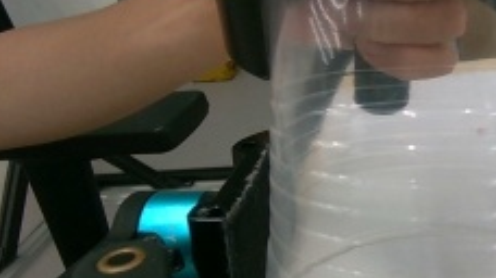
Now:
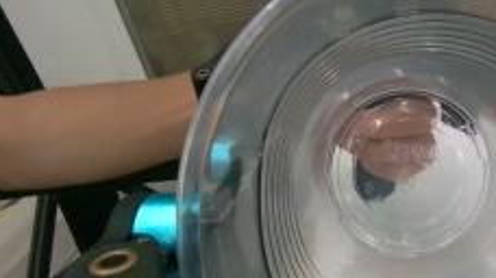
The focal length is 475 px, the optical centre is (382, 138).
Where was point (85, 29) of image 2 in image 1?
out of view
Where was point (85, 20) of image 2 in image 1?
out of view
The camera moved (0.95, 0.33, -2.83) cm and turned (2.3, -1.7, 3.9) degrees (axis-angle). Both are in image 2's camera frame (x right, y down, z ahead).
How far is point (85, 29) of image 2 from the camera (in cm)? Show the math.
Match in image 1: out of view, so can't triangulate
Estimated depth: about 198.9 cm
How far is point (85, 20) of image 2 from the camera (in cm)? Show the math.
Match in image 1: out of view, so can't triangulate
Estimated depth: about 198.0 cm
